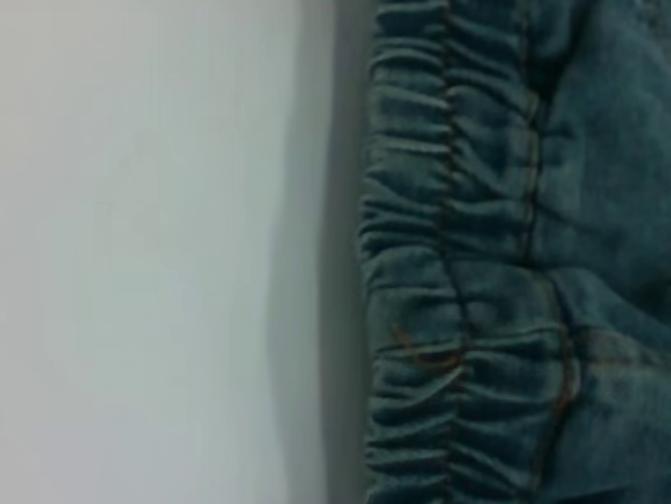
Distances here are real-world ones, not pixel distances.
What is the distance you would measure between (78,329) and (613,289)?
130 millimetres

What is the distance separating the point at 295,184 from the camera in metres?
0.21

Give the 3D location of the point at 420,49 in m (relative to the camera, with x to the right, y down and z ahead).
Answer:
(0.020, -0.047, 0.231)

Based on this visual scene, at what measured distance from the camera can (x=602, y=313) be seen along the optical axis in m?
0.23

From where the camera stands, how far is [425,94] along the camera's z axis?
9.01 inches

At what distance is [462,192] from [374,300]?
0.114 feet

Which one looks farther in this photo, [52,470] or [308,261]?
[308,261]

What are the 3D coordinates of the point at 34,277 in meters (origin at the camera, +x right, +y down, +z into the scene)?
(-0.056, 0.005, 0.180)

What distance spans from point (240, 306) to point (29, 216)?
46mm

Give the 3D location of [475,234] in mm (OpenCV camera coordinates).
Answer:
(32, -4, 225)

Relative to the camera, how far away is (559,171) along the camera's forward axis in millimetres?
234

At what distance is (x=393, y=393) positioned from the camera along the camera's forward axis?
0.672 feet

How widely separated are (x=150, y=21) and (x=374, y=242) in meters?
0.07

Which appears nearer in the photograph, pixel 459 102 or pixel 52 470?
pixel 52 470

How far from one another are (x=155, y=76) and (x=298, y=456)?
3.30 inches

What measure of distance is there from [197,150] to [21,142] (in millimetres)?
36

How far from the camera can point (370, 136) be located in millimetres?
225

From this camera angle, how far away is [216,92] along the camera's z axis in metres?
0.21

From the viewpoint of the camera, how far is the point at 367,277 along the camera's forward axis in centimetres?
21.3

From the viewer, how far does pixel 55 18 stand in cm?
19.3

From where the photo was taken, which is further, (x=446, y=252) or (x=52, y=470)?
(x=446, y=252)
